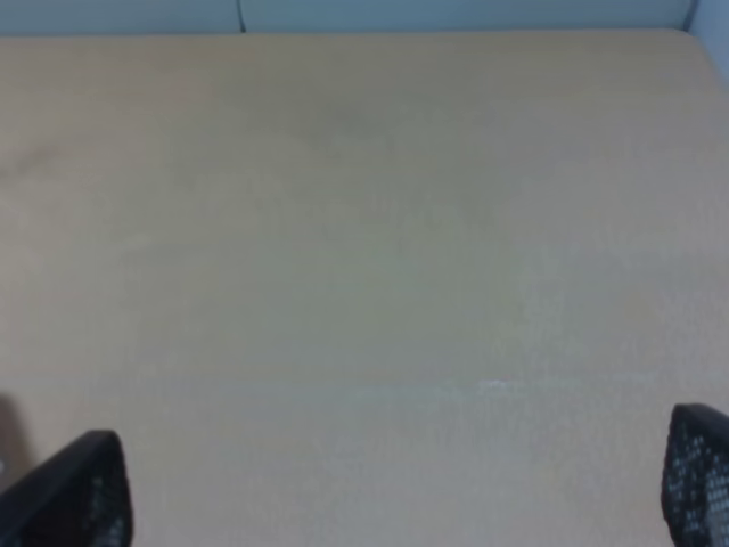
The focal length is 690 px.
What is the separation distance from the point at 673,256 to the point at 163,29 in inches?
18.93

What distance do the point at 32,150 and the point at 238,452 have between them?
310mm

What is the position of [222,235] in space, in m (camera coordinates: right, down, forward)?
(-0.100, -0.027, 0.482)

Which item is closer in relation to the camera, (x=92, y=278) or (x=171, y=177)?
(x=92, y=278)

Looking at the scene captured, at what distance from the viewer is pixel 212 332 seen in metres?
0.428

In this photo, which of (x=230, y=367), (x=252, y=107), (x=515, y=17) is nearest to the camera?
(x=230, y=367)

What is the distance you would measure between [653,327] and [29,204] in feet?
1.412

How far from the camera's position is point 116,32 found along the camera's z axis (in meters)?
0.644

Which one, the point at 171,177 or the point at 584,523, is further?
the point at 171,177

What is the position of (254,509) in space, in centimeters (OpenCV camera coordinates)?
(-5.7, 12.0, 35.7)

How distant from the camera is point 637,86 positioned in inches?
23.62

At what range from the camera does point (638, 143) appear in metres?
0.550

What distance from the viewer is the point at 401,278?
1.502ft

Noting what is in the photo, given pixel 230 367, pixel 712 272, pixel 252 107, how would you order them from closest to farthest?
1. pixel 230 367
2. pixel 712 272
3. pixel 252 107

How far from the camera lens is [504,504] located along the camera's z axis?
0.360m

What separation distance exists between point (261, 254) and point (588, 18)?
40.4 cm

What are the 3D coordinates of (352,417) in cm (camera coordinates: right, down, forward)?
(-0.8, 8.1, 39.1)

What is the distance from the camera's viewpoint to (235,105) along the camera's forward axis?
57.8 centimetres

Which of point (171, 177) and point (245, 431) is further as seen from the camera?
point (171, 177)

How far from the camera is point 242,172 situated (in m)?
0.524

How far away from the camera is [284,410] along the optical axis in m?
0.393

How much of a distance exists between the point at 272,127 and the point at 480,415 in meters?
0.294

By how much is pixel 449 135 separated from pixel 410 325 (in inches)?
7.58
